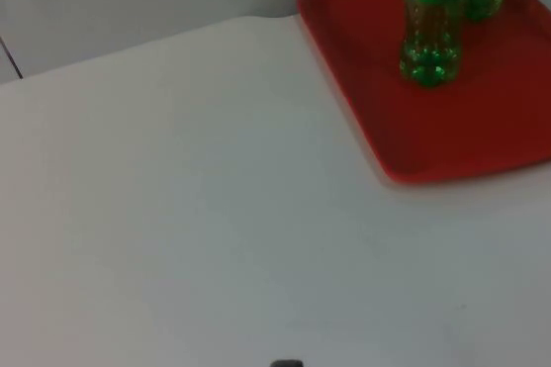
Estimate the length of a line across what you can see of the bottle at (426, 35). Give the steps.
True size: about 5.3 cm
Edge pixels: (406, 34), (460, 37)
Apparent size = sqrt((460 - 406)^2 + (37 - 34)^2) = 54 px
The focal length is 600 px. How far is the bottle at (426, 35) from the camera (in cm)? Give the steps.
Distance = focal length * true size / apparent size = 600 * 5.3 / 54 = 58.9 cm
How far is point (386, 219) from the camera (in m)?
0.520
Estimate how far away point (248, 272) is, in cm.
49.3
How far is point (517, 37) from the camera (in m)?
0.670
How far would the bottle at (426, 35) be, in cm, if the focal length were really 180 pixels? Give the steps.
Distance = focal length * true size / apparent size = 180 * 5.3 / 54 = 17.7 cm
